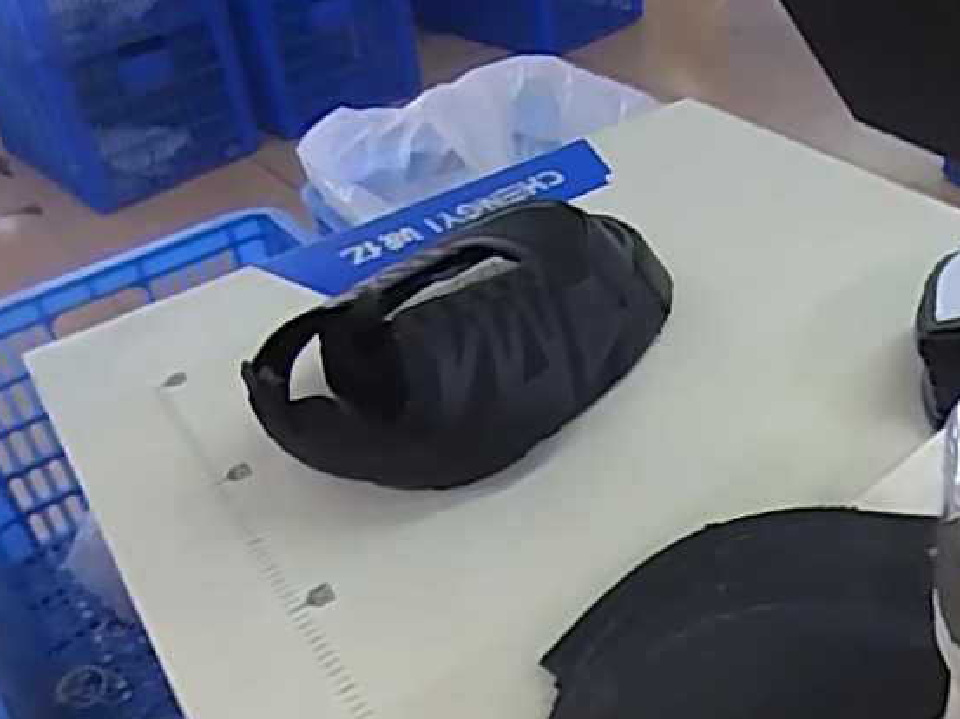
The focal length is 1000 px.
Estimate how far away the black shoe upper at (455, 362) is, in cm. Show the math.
Edge pixels: (285, 453), (652, 249)
True size ≈ 21.9 cm
Apparent size = √((652 - 285)² + (453 - 249)²) = 420 px
Distance = focal length · true size / apparent size = 1000 · 21.9 / 420 = 52.1 cm
